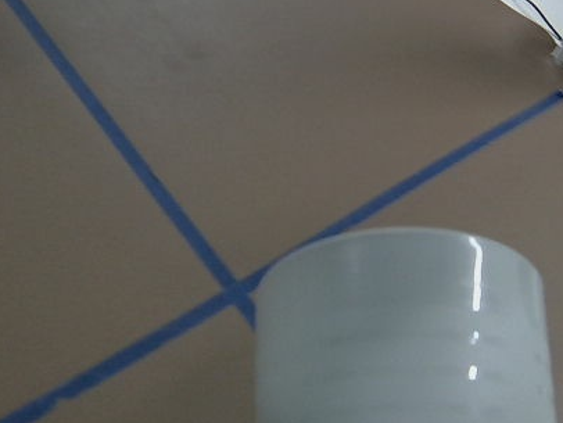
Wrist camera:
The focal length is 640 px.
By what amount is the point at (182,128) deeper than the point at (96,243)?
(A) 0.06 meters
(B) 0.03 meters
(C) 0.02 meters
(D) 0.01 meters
(A) 0.06 meters
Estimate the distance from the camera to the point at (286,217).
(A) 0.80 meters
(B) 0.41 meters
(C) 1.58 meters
(B) 0.41 meters
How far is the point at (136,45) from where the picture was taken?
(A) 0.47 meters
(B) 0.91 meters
(A) 0.47 meters
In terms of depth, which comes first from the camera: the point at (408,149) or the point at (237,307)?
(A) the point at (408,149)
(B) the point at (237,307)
(B) the point at (237,307)
